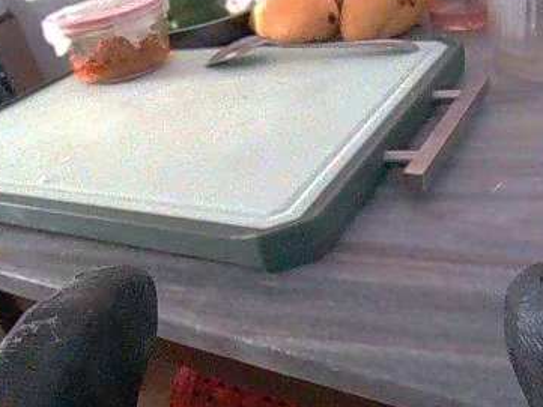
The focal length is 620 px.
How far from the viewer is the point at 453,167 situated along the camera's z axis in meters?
0.334

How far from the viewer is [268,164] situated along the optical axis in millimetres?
344

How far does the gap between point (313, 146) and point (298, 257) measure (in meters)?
0.089

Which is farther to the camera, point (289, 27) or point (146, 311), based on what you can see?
point (289, 27)

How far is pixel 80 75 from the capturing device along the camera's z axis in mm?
571

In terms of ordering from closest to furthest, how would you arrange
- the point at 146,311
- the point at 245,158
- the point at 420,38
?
the point at 146,311 < the point at 245,158 < the point at 420,38

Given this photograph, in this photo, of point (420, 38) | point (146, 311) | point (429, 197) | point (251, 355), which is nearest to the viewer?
point (146, 311)

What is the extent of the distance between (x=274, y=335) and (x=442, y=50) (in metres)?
0.286

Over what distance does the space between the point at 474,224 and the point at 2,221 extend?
0.284 meters

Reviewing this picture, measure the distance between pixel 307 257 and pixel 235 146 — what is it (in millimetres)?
117

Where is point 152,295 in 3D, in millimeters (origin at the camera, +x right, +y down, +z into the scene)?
(-19, 15, 100)

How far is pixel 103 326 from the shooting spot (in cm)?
7.6

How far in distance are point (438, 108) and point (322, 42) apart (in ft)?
0.577

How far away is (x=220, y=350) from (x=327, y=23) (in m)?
0.349

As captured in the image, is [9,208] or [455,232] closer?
[455,232]

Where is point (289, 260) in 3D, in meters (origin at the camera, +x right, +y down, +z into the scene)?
(0.008, 0.027, 0.283)

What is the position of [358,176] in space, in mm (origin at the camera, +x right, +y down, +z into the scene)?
(45, -14, 317)

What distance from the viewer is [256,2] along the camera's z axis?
0.645 m

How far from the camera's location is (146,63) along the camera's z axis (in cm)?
56.0

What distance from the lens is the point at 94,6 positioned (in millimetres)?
567

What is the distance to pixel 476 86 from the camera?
39.4cm

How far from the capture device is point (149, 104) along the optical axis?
488 mm

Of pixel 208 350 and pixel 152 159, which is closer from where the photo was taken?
pixel 208 350
